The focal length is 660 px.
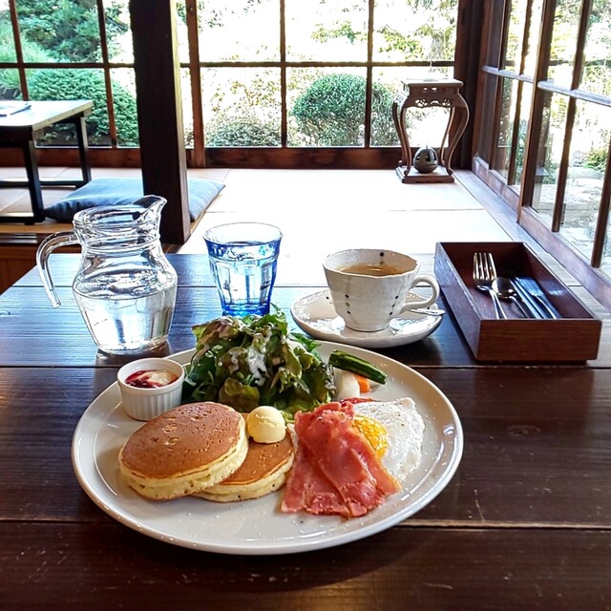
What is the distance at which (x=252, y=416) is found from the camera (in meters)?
0.65

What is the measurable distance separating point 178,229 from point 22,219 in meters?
0.82

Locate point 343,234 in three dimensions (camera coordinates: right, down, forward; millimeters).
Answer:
(179, -338, 3139)

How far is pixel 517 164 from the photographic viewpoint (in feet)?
11.7

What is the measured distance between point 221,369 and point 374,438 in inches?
8.1

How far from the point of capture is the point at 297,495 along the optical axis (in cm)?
60

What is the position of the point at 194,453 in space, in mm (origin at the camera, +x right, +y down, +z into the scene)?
(-99, 132, 589)

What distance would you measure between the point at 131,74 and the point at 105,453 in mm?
4335

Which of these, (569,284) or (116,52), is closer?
(569,284)

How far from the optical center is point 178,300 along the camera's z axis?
3.75 feet

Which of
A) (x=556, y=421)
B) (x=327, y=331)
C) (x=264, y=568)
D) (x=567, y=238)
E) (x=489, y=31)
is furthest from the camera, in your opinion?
(x=489, y=31)

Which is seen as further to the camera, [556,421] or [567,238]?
[567,238]

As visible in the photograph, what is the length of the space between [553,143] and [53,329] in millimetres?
2592

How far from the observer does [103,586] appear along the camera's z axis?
521 mm

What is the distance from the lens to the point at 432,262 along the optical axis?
138 cm

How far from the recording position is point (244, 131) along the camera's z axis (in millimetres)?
4688

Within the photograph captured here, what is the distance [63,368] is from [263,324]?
299 mm

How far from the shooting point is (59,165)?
181 inches

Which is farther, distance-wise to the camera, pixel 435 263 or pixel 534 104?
pixel 534 104

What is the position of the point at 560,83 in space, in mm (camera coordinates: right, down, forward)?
(1122, -975, 2902)

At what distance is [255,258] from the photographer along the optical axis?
3.32ft

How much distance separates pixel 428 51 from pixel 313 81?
0.81 meters

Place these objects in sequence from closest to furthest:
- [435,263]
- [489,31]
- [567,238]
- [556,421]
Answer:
1. [556,421]
2. [435,263]
3. [567,238]
4. [489,31]
